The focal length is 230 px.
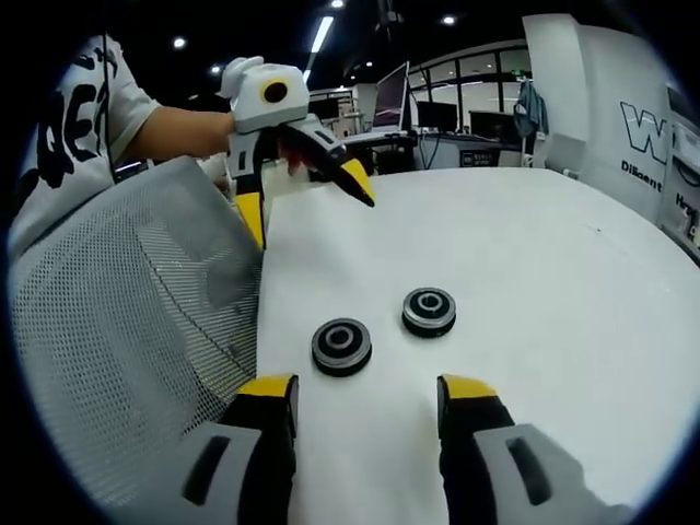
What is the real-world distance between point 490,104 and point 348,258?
3.793 meters

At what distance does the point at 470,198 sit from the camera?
1.351 ft

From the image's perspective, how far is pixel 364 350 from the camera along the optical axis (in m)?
0.147

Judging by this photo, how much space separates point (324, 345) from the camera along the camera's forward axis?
153mm

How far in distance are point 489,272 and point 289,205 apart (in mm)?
421

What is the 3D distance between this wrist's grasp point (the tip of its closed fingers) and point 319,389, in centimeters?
4.1

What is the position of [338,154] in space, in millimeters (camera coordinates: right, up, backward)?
(-20, 107, -199)

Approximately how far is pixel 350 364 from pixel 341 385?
19 millimetres

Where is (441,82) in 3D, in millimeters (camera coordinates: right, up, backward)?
(1460, 3346, -2976)

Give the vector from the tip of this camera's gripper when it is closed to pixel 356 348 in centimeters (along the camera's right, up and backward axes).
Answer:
(-0.7, 0.9, -2.3)

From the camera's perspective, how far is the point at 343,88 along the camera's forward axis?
3.663 meters

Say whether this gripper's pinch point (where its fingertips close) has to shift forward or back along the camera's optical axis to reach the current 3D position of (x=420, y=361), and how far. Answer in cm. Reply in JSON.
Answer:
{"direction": "forward", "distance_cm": 2.6}

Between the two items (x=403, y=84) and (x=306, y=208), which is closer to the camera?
(x=306, y=208)

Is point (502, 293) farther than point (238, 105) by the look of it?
Yes

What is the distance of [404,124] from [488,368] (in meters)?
0.674

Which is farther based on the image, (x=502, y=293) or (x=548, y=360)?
(x=502, y=293)

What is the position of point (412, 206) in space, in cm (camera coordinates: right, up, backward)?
(9.4, 11.1, -39.5)

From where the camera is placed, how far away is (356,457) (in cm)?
10.0

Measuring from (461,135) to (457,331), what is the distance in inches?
100.98

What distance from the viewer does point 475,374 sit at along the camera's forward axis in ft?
0.439

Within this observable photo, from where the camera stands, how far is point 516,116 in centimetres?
145.6

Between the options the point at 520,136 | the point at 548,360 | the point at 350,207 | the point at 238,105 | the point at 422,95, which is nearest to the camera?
the point at 548,360

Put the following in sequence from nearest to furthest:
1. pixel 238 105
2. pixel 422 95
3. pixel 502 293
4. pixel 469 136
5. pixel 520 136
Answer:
1. pixel 238 105
2. pixel 502 293
3. pixel 520 136
4. pixel 469 136
5. pixel 422 95

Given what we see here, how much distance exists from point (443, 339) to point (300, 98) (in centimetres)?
24.9

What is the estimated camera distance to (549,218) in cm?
32.0

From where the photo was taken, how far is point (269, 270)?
0.894 feet

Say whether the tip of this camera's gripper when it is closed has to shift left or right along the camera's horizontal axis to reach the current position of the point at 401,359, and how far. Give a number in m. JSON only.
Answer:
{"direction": "right", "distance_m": 0.026}
